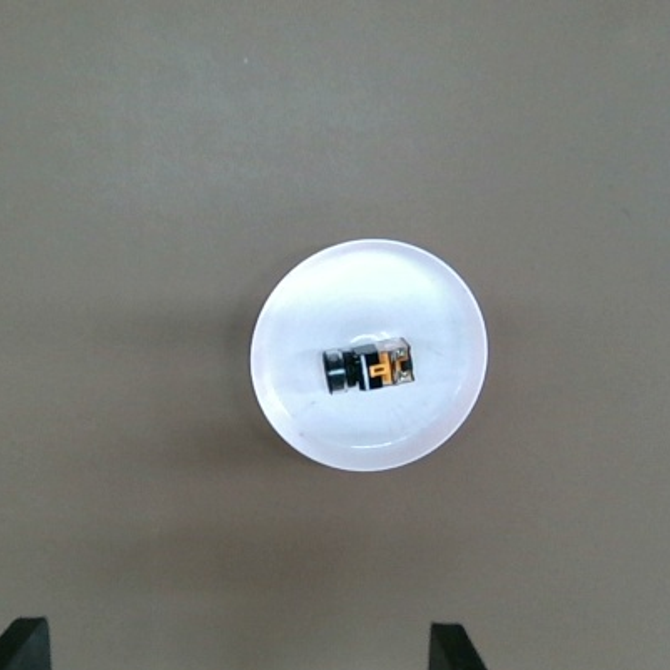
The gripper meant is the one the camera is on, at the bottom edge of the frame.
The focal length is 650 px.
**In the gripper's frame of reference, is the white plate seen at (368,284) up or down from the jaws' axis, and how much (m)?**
up: 0.112

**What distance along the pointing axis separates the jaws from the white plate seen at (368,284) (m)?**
0.355

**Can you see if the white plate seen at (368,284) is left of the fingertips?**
Nope.

